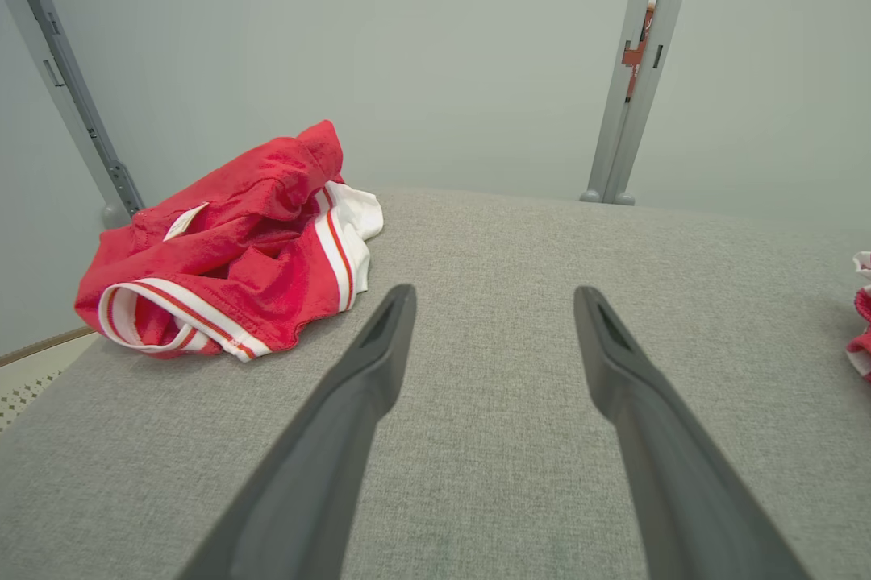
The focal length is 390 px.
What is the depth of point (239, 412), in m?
0.211
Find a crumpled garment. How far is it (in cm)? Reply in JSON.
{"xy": [236, 250], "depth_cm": 25.3}
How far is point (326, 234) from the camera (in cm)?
28.4
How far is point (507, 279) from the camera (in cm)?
30.6
